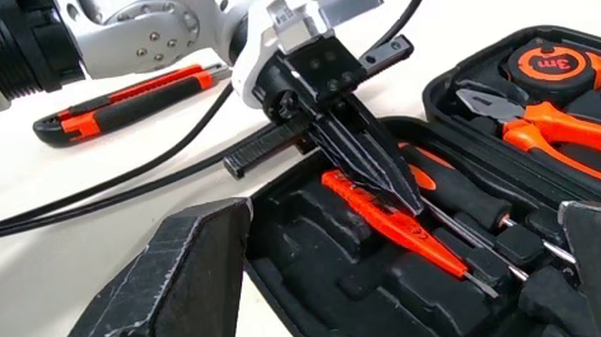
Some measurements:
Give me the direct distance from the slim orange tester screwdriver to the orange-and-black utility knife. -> Roughly 25.5 cm
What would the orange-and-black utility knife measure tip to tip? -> Roughly 14.5 cm
